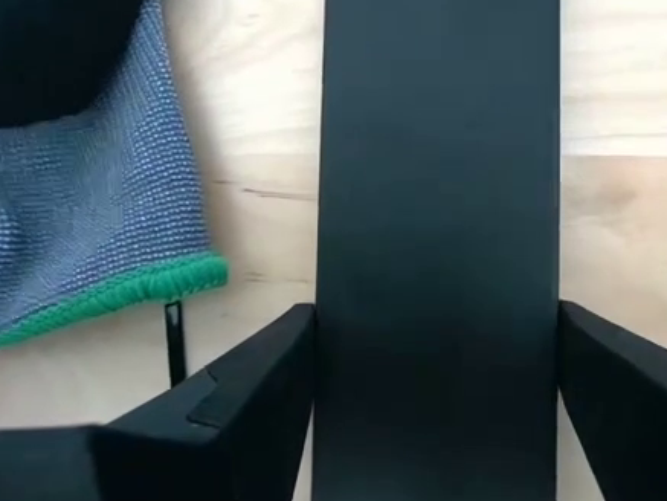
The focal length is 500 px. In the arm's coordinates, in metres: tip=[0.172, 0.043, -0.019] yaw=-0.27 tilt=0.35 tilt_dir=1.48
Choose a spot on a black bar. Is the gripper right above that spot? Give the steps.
Black bar: at (437, 292)
Going straight down, the gripper lands at: (440, 328)
Offset right in the image: about 0.000 m
Offset up in the image: about 0.009 m
Image right, in the arm's axes = (cos(yaw), sin(yaw)) = (cos(-0.27), sin(-0.27)) = (0.964, -0.267)
Image up, in the arm's axes = (-sin(yaw), cos(yaw)) = (0.267, 0.964)
Move = offset right * image right + offset up * image up = 0.000 * (0.964, -0.267) + 0.009 * (0.267, 0.964) = (0.002, 0.009) m
Goal = tip + move = (0.172, 0.043) + (0.002, 0.009) = (0.174, 0.052) m
Length of the move = sqrt(0.002^2 + 0.009^2) = 0.009 m
Lined up (within 0.02 m)? 0.009 < 0.02, so yes
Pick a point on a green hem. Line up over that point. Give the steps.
Green hem: at (179, 277)
Going straight down, the gripper lands at: (440, 328)
Offset right in the image: about -0.051 m
Offset up in the image: about 0.013 m
Image right, in the arm's axes = (cos(yaw), sin(yaw)) = (cos(-0.27), sin(-0.27)) = (0.964, -0.267)
Image up, in the arm's axes = (-sin(yaw), cos(yaw)) = (0.267, 0.964)
Move = offset right * image right + offset up * image up = -0.051 * (0.964, -0.267) + 0.013 * (0.267, 0.964) = (-0.046, 0.026) m
Goal = tip + move = (0.172, 0.043) + (-0.046, 0.026) = (0.126, 0.069) m
Length of the move = sqrt((-0.046)^2 + 0.026^2) = 0.053 m
Lined up to begin with (within 0.02 m)? 0.053 >= 0.02, so no
